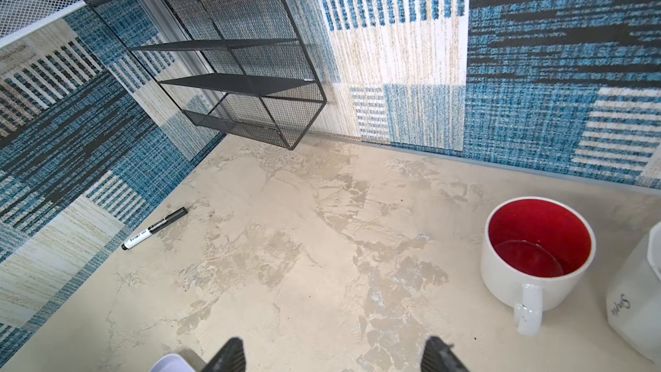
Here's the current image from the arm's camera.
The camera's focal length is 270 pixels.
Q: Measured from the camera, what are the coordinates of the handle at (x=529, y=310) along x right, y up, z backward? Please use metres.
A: 0.169, -0.090, -0.237
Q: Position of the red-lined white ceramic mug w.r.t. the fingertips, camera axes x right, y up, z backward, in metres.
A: 0.230, 0.011, -0.211
